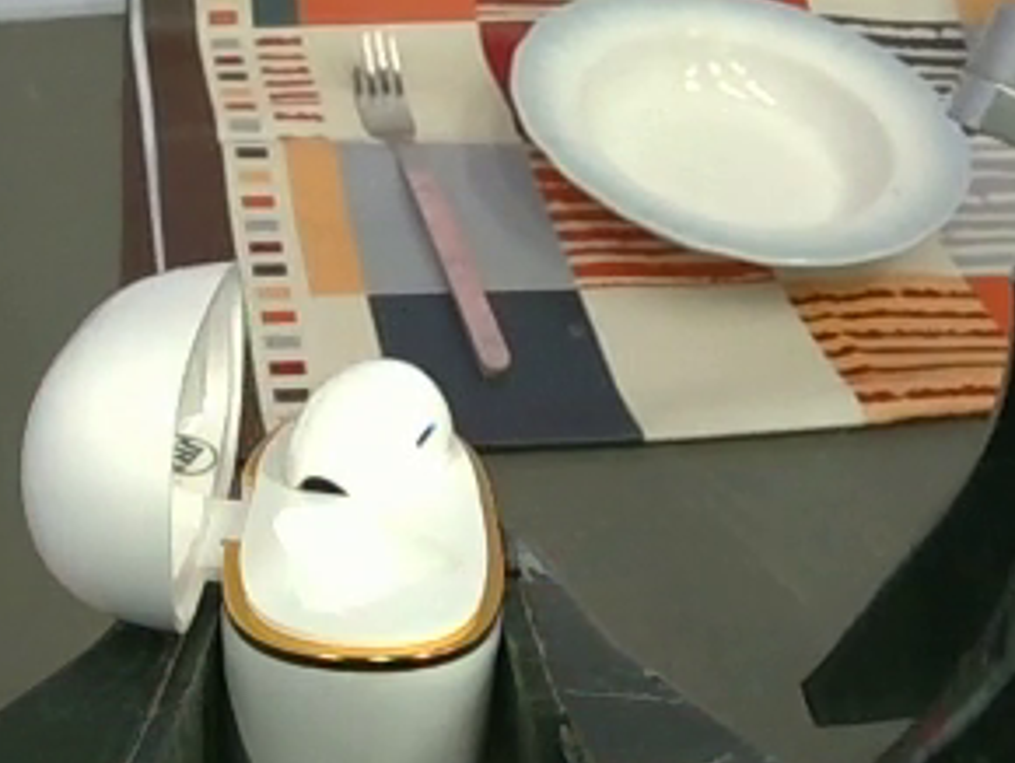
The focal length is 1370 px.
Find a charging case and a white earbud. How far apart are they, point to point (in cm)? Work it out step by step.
Charging case: pixel (355, 614), depth: about 10.4 cm
White earbud: pixel (372, 439), depth: about 12.1 cm
Difference across the image: about 1.3 cm
Depth difference = 12.1 - 10.4 = 1.7 cm
Straight-line distance = sqrt(difference across the image^2 + depth difference^2) = sqrt(1.3^2 + 1.7^2) = 2.1 cm
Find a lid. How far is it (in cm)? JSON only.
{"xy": [138, 407], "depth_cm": 10.3}
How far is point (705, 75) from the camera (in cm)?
66.5
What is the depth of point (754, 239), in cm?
56.7
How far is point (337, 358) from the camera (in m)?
0.539
